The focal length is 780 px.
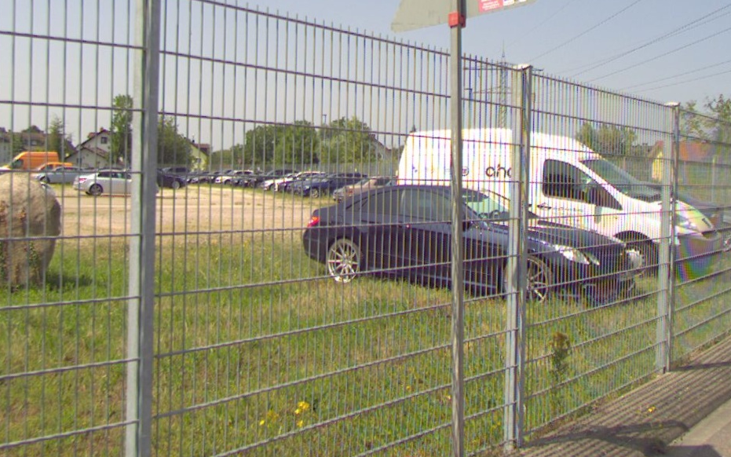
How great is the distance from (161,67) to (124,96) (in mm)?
151

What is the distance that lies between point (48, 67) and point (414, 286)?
26.8 feet

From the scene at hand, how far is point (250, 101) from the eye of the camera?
2.88 metres

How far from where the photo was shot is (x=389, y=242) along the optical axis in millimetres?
10498

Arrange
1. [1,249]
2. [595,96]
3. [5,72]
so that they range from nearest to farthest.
[5,72] < [595,96] < [1,249]

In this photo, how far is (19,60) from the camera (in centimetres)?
227

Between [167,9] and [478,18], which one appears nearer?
[167,9]

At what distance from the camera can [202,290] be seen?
9422 millimetres

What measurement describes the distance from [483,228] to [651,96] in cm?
258

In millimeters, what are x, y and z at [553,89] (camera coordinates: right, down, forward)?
(1104, -789, 4630)

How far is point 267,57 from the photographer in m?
2.81

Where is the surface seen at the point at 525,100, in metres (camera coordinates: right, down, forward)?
(0.90, -0.69, 4.43)

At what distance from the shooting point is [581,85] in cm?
495

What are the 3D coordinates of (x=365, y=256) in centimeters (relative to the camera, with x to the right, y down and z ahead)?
(-1, 36, 1073)

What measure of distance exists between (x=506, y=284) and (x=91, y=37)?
758cm

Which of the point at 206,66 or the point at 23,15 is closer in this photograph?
the point at 23,15

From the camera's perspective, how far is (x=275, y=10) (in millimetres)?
2905

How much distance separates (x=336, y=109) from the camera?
319 centimetres

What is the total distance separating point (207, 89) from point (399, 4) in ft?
5.41

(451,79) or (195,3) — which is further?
(451,79)

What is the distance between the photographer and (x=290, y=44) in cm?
304

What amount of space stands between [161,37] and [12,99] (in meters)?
0.53

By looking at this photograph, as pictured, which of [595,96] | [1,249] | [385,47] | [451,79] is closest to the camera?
[385,47]
